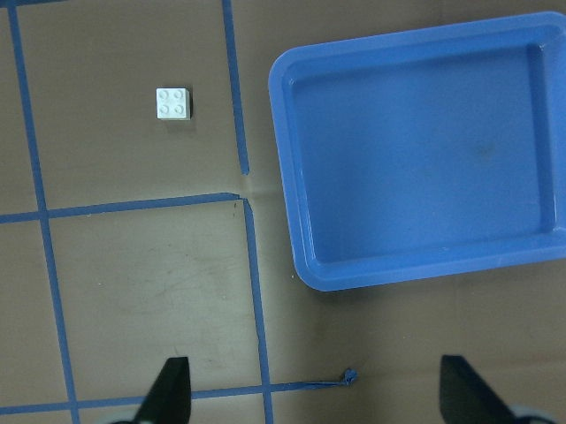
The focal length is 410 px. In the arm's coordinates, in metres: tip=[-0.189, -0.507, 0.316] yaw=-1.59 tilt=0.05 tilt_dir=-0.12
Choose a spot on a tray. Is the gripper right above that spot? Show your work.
Tray: at (281, 142)
Spot straight below the gripper: (297, 248)
Offset right in the image: about -0.014 m
Offset up in the image: about 0.116 m
Image right, in the arm's axes = (cos(yaw), sin(yaw)) = (cos(-1.59), sin(-1.59)) = (-0.019, -1.000)
Image up, in the arm's axes = (-sin(yaw), cos(yaw)) = (1.000, -0.019)
Move = offset right * image right + offset up * image up = -0.014 * (-0.019, -1.000) + 0.116 * (1.000, -0.019) = (0.116, 0.012) m
New position = tip + move = (-0.189, -0.507) + (0.116, 0.012) = (-0.073, -0.495) m
Length of the move = sqrt(0.116^2 + 0.012^2) = 0.117 m
Lined up (within 0.02 m)? 0.117 >= 0.02, so no
